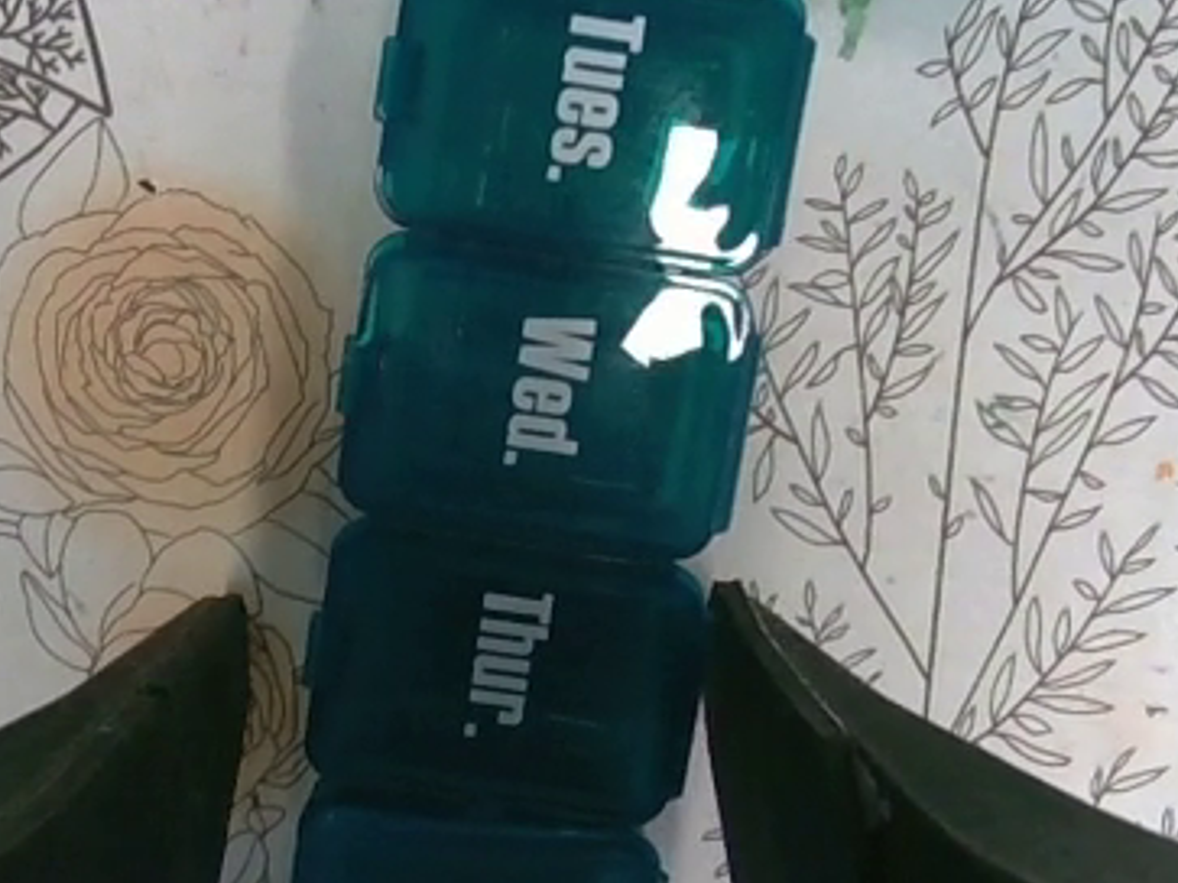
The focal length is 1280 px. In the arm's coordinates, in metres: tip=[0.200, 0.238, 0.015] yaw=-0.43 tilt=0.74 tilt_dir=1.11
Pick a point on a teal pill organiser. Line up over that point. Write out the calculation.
Teal pill organiser: at (481, 673)
Going straight down, the gripper lands at: (476, 622)
Offset right in the image ~ 0.001 m
Offset up in the image ~ 0.000 m
Image right, in the arm's axes = (cos(yaw), sin(yaw)) = (cos(-0.43), sin(-0.43)) = (0.909, -0.417)
Image up, in the arm's axes = (-sin(yaw), cos(yaw)) = (0.417, 0.909)
Move = offset right * image right + offset up * image up = 0.001 * (0.909, -0.417) + 0.000 * (0.417, 0.909) = (0.001, 0.000) m
Goal = tip + move = (0.200, 0.238) + (0.001, 0.000) = (0.201, 0.238) m
Length of the move = sqrt(0.001**2 + 0.000**2) = 0.001 m
Lined up before the move (within 0.02 m)? 0.001 < 0.02, so yes
